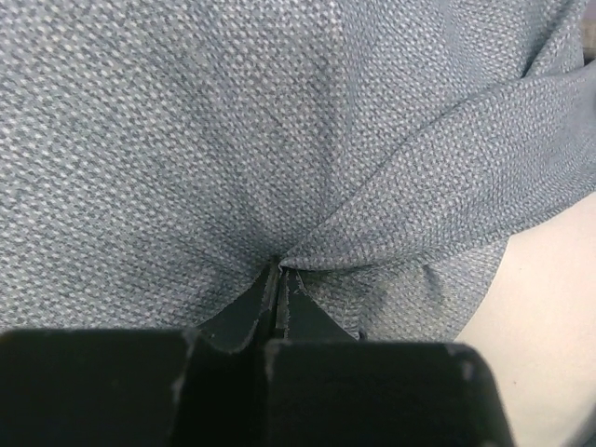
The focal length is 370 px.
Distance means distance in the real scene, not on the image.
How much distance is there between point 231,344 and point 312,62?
85 millimetres

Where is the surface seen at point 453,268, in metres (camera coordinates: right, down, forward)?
(0.065, 0.018, 0.150)

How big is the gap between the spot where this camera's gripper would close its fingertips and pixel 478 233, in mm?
83

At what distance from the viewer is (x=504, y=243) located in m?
0.158

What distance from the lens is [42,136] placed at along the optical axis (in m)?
0.093

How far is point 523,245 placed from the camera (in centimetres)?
17.4

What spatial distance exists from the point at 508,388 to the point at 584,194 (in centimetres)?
9.9

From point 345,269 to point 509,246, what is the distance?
3.45 inches

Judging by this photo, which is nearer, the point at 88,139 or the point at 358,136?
the point at 88,139

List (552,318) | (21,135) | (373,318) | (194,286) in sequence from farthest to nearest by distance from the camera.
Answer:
(552,318) > (373,318) > (194,286) > (21,135)

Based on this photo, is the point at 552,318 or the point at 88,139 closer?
the point at 88,139

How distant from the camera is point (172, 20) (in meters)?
0.096

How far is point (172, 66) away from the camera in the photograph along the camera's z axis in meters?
0.100

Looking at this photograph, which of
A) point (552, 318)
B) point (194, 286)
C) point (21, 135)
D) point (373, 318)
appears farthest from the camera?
point (552, 318)

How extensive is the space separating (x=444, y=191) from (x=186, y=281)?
9.9cm

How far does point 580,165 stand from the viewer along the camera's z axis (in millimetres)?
168

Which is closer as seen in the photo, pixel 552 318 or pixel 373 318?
pixel 373 318

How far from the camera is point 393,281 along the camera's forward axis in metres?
0.148

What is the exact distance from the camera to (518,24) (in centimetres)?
15.1

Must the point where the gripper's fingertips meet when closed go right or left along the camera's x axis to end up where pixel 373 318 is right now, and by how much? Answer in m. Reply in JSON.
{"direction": "right", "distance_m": 0.037}

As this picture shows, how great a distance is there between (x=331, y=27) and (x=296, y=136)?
0.033m

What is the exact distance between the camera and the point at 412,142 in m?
0.130

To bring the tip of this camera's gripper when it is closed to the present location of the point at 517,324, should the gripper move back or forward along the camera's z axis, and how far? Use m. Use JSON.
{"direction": "forward", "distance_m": 0.026}

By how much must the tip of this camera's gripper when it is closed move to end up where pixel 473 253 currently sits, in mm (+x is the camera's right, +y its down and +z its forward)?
(81, -6, 4)

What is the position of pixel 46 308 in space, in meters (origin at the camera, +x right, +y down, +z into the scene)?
(-0.070, 0.023, 0.101)

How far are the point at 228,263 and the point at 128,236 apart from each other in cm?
3.5

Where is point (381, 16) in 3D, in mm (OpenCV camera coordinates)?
(29, -73, 125)
